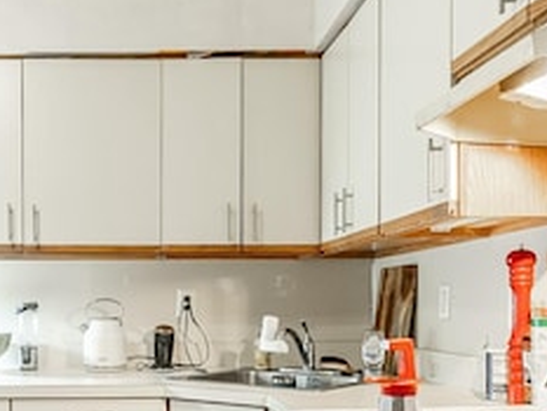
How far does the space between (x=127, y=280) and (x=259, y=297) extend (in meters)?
0.54

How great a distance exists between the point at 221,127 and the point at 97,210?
22.0 inches

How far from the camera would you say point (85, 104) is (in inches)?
117

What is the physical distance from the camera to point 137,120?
300 cm

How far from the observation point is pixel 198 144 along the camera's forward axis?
302 cm

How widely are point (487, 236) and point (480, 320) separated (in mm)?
253

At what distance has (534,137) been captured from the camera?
6.29ft

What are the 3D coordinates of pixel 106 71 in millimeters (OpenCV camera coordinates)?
(-631, -496, 3006)

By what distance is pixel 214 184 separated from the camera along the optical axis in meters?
3.02

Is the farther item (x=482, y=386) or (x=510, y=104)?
(x=482, y=386)

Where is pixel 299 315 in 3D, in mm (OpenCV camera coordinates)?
(97, 455, 3281)

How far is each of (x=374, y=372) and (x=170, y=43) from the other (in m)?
1.41

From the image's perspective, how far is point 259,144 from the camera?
308cm

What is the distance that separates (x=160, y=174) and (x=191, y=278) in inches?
19.3

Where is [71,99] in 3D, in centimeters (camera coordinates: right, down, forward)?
(-76, -39, 297)

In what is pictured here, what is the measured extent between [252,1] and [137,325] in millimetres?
1314

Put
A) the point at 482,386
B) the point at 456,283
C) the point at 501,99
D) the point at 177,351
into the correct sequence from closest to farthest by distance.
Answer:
the point at 501,99
the point at 482,386
the point at 456,283
the point at 177,351

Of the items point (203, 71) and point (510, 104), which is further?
point (203, 71)

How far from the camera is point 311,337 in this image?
3.20 m

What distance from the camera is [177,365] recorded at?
3117 millimetres

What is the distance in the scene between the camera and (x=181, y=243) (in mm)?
2968

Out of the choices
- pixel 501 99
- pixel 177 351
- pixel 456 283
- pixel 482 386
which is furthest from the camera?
pixel 177 351

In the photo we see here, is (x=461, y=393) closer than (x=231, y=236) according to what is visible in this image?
Yes
